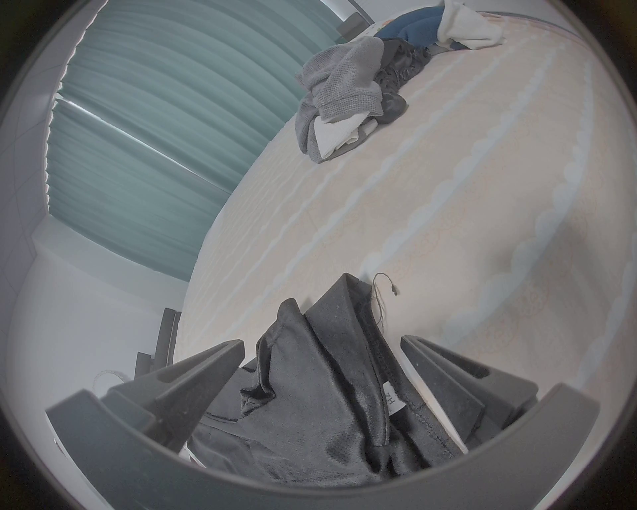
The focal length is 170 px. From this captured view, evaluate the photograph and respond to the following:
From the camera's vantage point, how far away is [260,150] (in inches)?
48.58

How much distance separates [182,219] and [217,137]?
929 mm

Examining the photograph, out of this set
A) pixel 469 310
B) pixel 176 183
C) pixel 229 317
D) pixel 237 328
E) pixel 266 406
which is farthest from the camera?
pixel 176 183

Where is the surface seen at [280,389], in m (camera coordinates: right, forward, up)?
(-0.037, 0.139, -0.131)

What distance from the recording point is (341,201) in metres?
0.199

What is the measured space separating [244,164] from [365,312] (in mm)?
1565

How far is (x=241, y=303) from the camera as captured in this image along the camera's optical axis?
0.943 ft

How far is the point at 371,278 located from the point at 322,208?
0.123 metres

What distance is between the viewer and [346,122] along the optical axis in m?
0.196

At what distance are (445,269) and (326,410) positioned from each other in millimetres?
125

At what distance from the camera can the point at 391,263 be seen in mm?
128

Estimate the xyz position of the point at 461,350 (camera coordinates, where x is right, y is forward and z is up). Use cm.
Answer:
(8.3, 7.4, -5.5)

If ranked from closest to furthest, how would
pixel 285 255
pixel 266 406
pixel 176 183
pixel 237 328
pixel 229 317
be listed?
pixel 266 406 → pixel 285 255 → pixel 237 328 → pixel 229 317 → pixel 176 183

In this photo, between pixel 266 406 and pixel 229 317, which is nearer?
pixel 266 406

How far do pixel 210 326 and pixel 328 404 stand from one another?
42.4cm

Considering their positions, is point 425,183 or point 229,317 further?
point 229,317

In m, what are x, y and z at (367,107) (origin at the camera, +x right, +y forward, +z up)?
(0.061, 0.168, 0.182)

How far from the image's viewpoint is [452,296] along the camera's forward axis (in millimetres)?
89

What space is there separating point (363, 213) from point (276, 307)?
0.152 metres

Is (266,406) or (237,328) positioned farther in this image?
(237,328)

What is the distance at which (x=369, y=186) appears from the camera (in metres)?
0.176

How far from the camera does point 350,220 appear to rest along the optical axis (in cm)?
17.7

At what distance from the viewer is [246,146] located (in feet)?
3.892
